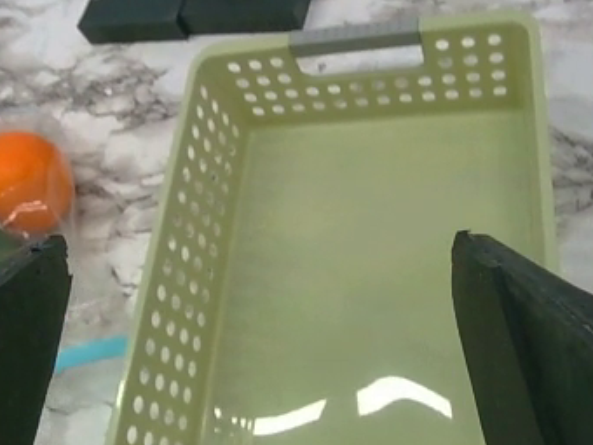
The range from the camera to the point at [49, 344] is 14 cm.
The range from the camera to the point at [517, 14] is 37 cm.
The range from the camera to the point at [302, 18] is 52 cm.
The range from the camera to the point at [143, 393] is 36 cm.
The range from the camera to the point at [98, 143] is 54 cm.
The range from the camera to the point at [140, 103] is 55 cm.
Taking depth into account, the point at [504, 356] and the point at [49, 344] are 9 cm apart.
